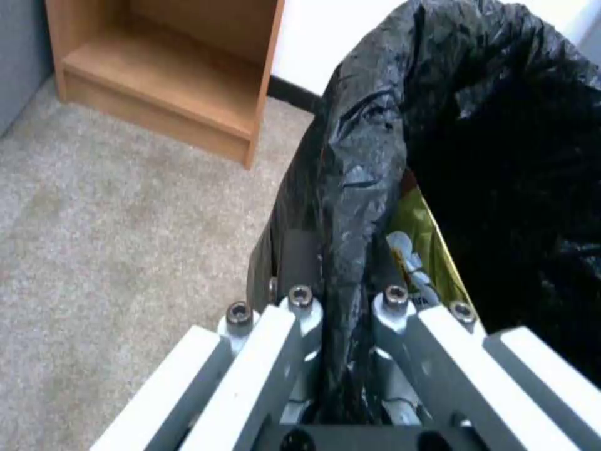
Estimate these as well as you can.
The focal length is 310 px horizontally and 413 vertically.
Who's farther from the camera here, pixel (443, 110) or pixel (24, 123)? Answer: pixel (24, 123)
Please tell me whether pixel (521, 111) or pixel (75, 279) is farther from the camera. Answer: pixel (75, 279)
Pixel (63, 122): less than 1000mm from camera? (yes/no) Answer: yes
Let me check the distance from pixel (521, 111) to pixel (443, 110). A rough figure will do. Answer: roughly 50mm
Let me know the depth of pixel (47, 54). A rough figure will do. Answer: roughly 603mm
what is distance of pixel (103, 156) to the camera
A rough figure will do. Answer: roughly 565mm
